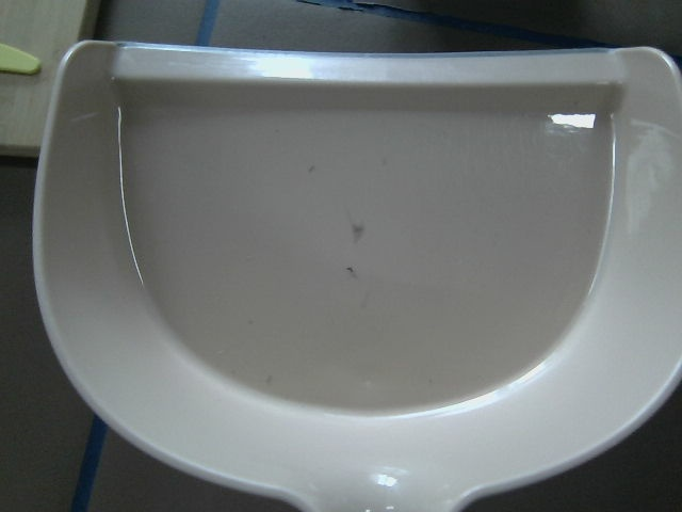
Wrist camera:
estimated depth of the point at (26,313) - 33 centimeters
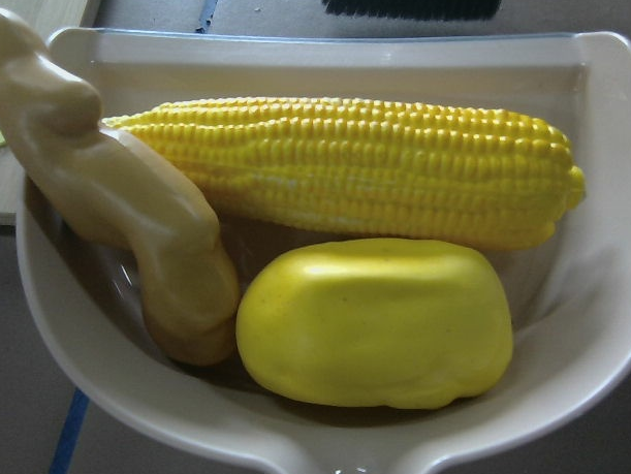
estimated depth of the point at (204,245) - 15 centimeters
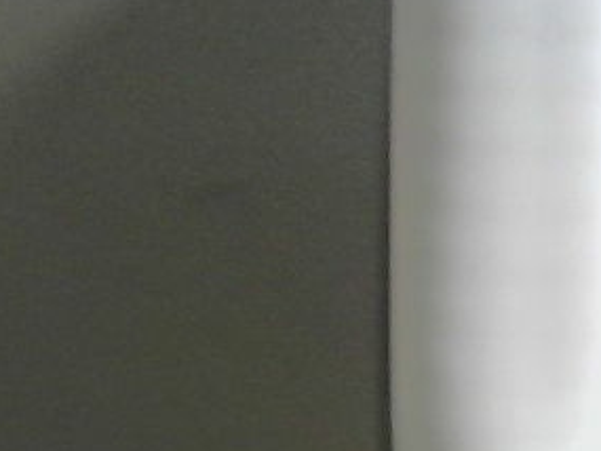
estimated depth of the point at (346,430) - 20 centimeters
